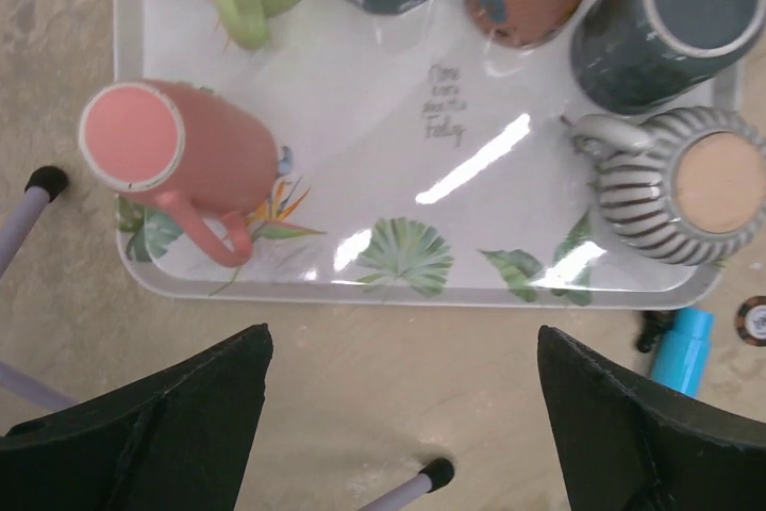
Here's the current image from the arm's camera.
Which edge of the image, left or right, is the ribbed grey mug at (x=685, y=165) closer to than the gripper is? right
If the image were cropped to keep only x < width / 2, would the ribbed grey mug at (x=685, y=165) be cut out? yes
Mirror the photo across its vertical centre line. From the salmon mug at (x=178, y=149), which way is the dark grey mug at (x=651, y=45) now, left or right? left
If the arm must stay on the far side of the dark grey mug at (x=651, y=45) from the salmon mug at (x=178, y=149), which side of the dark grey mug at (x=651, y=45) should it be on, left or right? right
